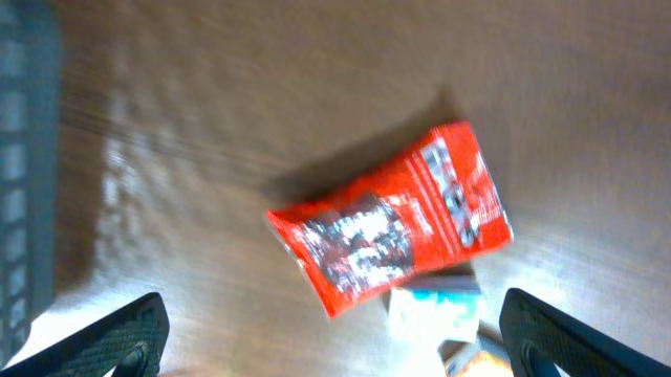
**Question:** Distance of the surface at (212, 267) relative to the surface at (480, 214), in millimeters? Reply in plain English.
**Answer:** Around 242 millimetres, point to point.

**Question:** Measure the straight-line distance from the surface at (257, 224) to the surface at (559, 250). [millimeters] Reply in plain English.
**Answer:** Looks like 260 millimetres.

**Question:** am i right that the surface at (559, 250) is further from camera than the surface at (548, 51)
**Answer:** yes

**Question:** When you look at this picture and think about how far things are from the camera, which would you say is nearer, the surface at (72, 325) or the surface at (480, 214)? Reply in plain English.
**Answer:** The surface at (480, 214) is the nearer one.

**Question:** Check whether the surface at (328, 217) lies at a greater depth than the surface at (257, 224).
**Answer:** no

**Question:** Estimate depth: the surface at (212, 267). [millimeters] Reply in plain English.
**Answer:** Depth: 320 millimetres.

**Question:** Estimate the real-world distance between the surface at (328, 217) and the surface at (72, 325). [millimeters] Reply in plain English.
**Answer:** About 322 millimetres, straight-line.

